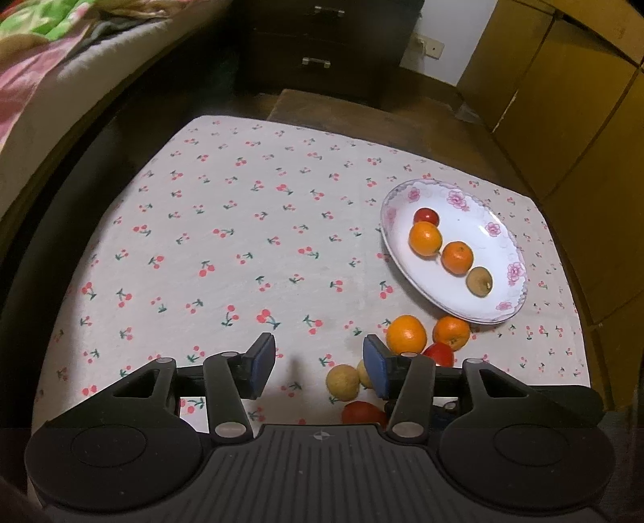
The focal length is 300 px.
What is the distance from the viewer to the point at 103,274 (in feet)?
0.704

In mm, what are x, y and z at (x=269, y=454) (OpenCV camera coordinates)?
(-10, 37, 52)

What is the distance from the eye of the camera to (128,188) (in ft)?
0.930

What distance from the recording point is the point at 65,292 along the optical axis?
7.99 inches

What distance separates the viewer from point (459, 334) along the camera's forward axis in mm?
238

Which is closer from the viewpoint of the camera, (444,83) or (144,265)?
(144,265)

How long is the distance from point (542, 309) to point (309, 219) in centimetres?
31.3

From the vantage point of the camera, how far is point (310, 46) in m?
0.780

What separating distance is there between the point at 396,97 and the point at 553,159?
2.460ft

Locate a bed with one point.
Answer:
[60,81]

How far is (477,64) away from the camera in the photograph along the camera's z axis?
100.3cm

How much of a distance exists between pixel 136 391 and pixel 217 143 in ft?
1.115

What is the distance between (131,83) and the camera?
28.1 cm

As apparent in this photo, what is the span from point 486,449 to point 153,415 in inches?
3.07

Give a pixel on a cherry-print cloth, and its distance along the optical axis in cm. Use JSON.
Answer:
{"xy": [242, 241], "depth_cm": 26.9}

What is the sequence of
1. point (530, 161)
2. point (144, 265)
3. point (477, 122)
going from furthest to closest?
1. point (477, 122)
2. point (530, 161)
3. point (144, 265)

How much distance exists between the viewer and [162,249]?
9.59 inches

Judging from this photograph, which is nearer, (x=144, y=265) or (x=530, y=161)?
(x=144, y=265)

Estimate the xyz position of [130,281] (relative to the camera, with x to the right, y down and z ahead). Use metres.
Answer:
(-0.162, 0.008, 0.220)
